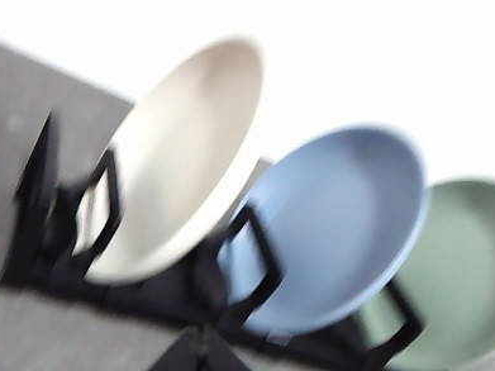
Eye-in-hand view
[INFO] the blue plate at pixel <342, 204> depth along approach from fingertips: 36.3 cm.
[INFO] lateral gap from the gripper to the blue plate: 12.2 cm right.
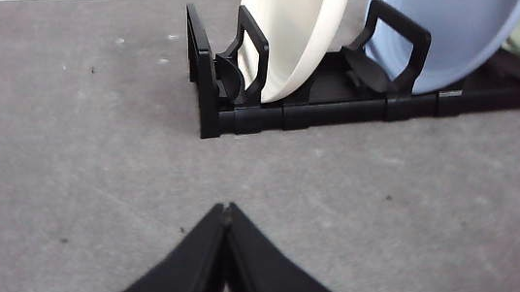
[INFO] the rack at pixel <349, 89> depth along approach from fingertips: 31.0 cm.
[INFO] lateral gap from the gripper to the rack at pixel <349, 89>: 12.1 cm right.
